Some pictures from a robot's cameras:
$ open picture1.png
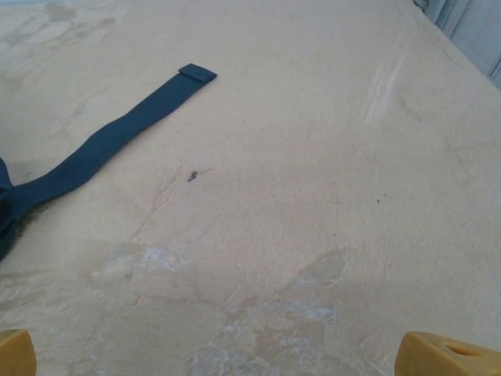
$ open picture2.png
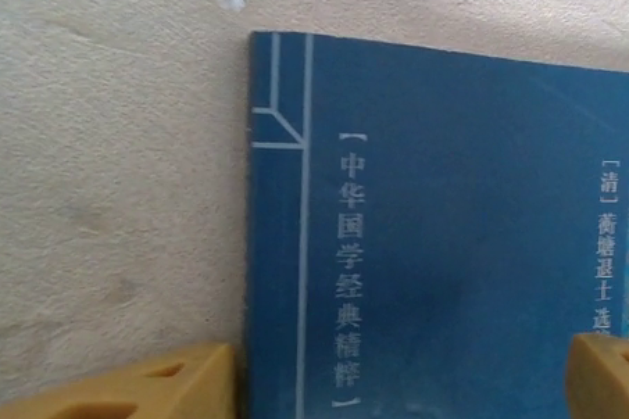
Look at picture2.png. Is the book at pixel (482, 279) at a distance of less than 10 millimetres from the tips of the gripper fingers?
no
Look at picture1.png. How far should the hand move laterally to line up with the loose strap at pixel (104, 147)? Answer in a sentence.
To line the gripper up with the loose strap at pixel (104, 147), it needs to move 69 millimetres to the left.
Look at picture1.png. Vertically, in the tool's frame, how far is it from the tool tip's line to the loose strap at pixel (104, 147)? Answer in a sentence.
In the wrist view, the vertical jog that puts the tool tip in line with the loose strap at pixel (104, 147) is 11 millimetres up.
